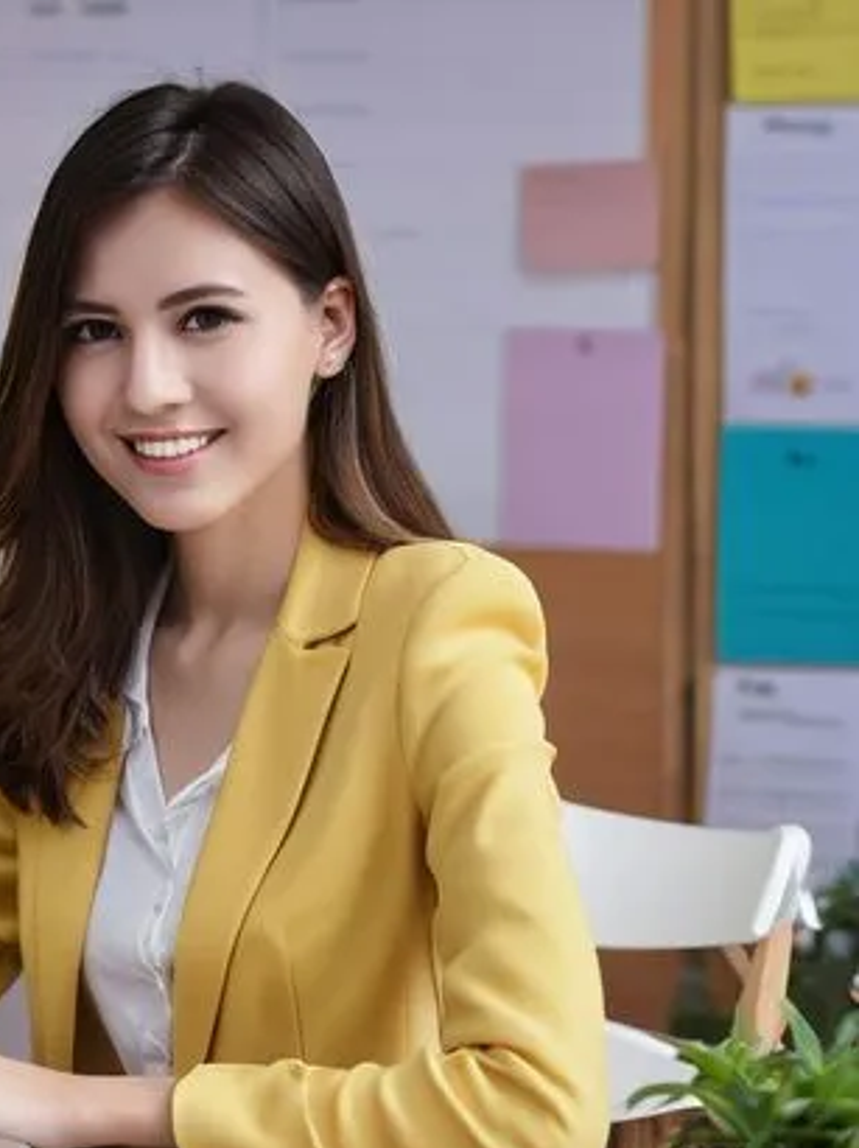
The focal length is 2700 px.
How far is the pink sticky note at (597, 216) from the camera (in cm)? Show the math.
Edge pixels: (519, 218), (658, 218)
True span ≈ 15.6 cm
Span in pixels = 658 − 519 = 139 px
Depth = focal length × true span ÷ span in pixels = 2700 × 15.6 ÷ 139 = 303.0 cm
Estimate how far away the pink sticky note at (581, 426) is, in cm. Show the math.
Edge pixels: (581, 328), (581, 549)
True span ≈ 24.9 cm
Span in pixels = 549 − 328 = 221 px
Depth = focal length × true span ÷ span in pixels = 2700 × 24.9 ÷ 221 = 304.2 cm
